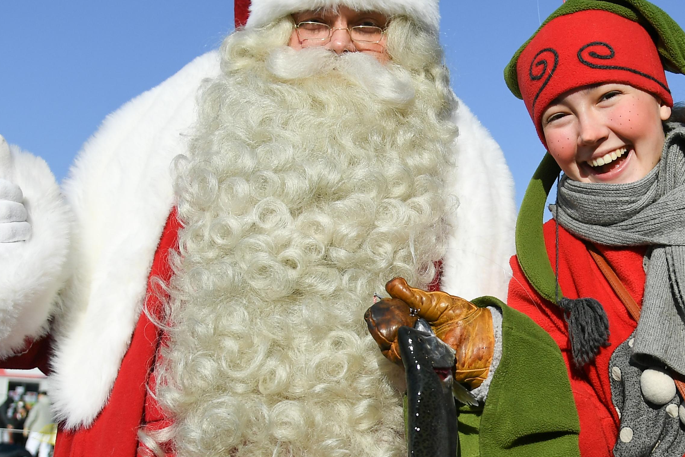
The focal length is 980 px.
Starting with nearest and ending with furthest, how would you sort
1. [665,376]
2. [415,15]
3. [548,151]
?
[665,376] < [548,151] < [415,15]

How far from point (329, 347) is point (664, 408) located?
599 mm

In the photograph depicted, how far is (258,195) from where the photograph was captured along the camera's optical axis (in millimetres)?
1878

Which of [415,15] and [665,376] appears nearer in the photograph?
[665,376]

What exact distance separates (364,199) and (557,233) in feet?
1.23

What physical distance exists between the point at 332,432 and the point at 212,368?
241mm

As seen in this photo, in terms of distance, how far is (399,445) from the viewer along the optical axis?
5.83 ft

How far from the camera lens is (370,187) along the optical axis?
190cm

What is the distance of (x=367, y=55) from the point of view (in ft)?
6.85

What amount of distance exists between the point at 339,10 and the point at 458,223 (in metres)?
0.55

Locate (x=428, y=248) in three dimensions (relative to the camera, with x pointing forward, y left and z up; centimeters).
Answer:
(195, -17, -4)

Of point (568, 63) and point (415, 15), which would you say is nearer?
point (568, 63)

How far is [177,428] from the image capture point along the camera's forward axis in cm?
180

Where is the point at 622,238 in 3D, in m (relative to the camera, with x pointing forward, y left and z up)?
(1.65, -0.49, -0.02)

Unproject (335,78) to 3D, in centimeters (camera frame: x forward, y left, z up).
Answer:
(205, 1, 31)

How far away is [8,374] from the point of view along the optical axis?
21.4 m

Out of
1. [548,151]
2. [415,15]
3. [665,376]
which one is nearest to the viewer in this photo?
[665,376]

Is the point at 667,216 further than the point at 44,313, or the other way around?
the point at 44,313

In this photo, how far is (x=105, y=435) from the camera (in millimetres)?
1811

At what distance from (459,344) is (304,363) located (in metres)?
0.31

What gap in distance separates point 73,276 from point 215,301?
0.32 m

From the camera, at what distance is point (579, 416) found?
1637mm

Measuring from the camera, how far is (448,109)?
7.19 feet
